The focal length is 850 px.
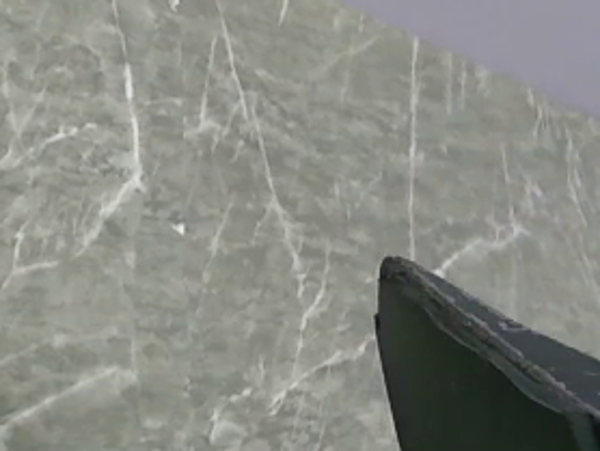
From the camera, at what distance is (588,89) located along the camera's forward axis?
3.116ft

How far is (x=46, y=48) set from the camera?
0.537 meters

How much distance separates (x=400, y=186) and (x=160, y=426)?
0.319 meters

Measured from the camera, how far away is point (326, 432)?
53.8 centimetres

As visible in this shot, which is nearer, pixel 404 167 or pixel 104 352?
pixel 104 352

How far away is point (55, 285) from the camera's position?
0.462 metres

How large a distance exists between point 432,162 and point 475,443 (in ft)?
2.135

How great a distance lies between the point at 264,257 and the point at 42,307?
0.170 m

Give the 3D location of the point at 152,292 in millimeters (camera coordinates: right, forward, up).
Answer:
(-88, 502, -40)

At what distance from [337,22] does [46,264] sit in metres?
0.402

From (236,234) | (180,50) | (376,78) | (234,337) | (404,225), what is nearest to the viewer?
(234,337)

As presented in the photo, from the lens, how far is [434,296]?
12.6 cm

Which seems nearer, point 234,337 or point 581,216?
point 234,337

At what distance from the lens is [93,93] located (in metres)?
0.544

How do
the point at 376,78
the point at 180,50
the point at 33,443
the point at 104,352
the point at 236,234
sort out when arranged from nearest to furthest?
the point at 33,443 → the point at 104,352 → the point at 236,234 → the point at 180,50 → the point at 376,78

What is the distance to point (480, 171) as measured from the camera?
791 millimetres

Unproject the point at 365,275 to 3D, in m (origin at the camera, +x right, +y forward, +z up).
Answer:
(0.046, 0.628, -0.035)

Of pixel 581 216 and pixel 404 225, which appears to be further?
pixel 581 216

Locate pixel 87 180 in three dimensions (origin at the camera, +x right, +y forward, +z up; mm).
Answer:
(-131, 509, 28)

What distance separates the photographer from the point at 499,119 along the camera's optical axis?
2.802 ft

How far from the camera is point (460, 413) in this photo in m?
0.114

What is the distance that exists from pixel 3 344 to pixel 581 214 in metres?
0.612

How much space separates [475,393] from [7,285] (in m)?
0.380
